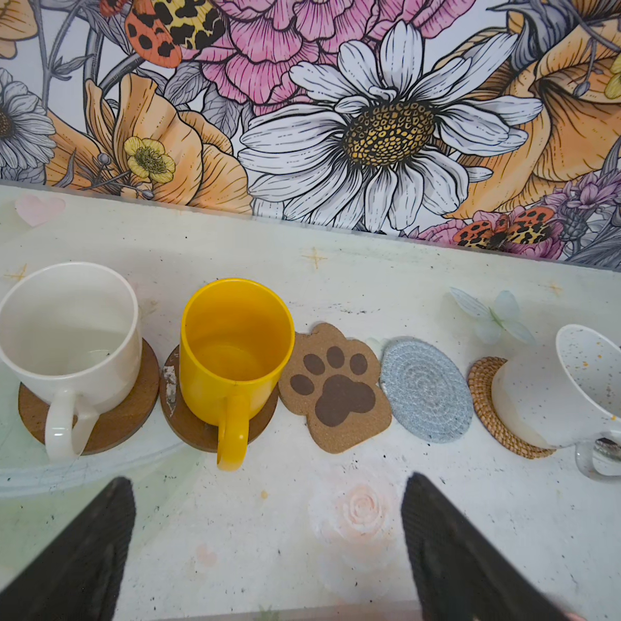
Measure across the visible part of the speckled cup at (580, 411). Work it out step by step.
Physical size ≈ 10.7 cm
Endpoints: (560, 447), (617, 346)
Apparent size = √((617 - 560)² + (447 - 346)²) = 116 px
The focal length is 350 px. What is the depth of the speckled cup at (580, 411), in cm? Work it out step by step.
Depth = focal length · physical size / apparent size = 350 · 10.7 / 116 = 32.3 cm
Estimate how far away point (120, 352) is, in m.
0.216
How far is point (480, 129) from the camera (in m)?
0.413
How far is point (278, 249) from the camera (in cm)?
45.1
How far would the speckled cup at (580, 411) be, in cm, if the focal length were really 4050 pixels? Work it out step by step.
Depth = focal length · physical size / apparent size = 4050 · 10.7 / 116 = 373.6 cm
